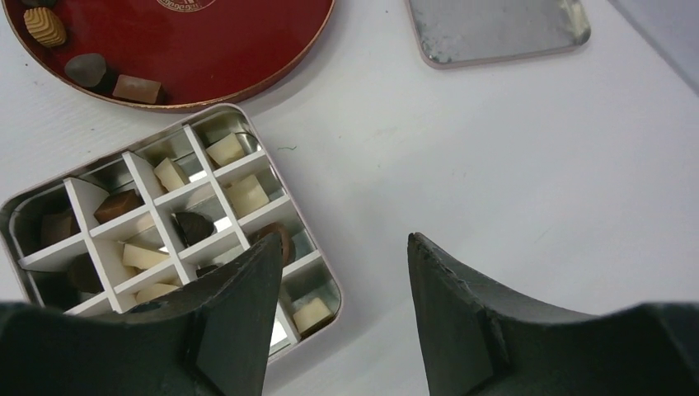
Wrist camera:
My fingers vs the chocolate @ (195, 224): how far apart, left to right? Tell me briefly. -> For the chocolate @ (195, 224): 11.6 cm left.
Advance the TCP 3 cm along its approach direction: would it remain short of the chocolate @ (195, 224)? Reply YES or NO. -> YES
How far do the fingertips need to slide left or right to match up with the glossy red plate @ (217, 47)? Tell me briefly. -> Looks like 12.2 cm left.
